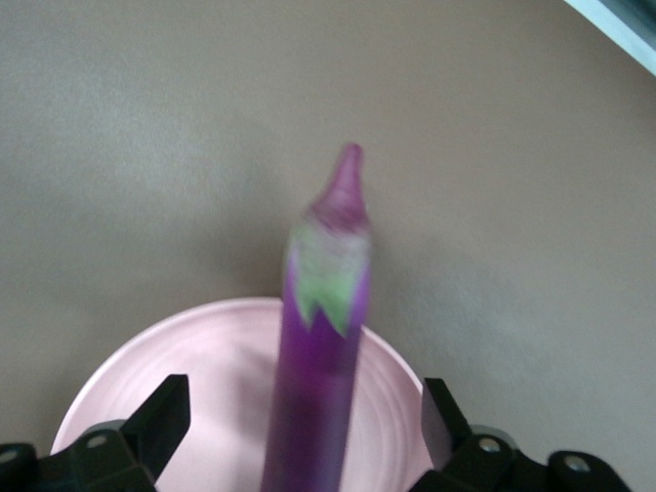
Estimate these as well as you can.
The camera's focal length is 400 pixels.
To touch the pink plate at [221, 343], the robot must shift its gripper 4.7 centimetres to the left, 1.0 centimetres up and 4.3 centimetres forward.
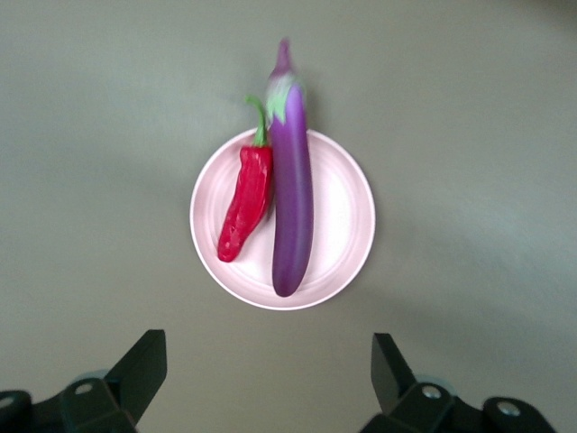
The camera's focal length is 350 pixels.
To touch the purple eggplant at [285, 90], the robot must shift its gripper 0.5 centimetres to the right, 16.5 centimetres up and 16.4 centimetres forward.
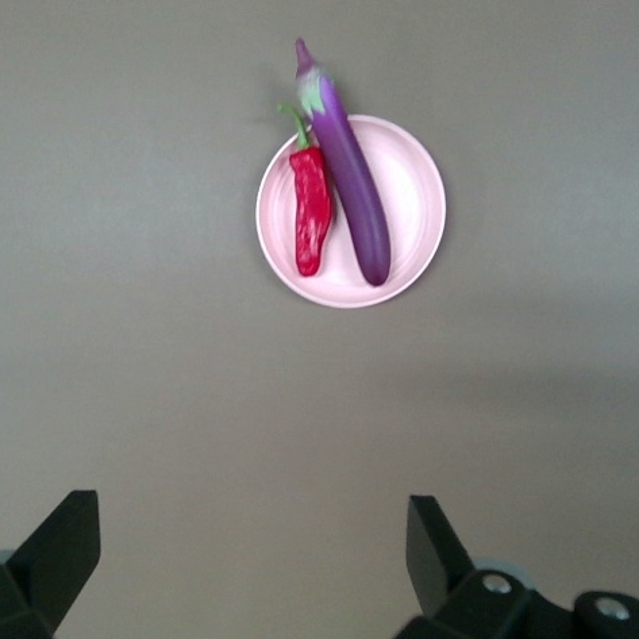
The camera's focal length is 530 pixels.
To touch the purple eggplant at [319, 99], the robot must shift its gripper 4.1 centimetres to the right, 25.0 centimetres up and 35.9 centimetres forward.
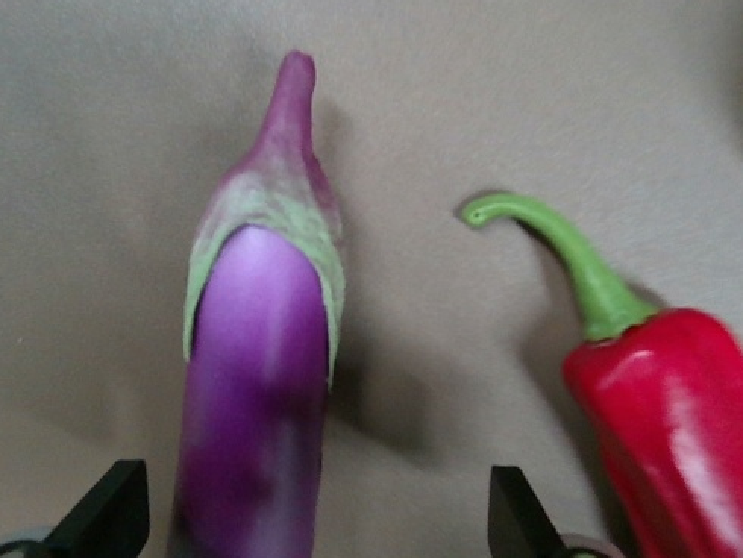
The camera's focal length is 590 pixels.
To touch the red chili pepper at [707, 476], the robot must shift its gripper 9.0 centimetres to the right, 2.1 centimetres up and 3.1 centimetres back.
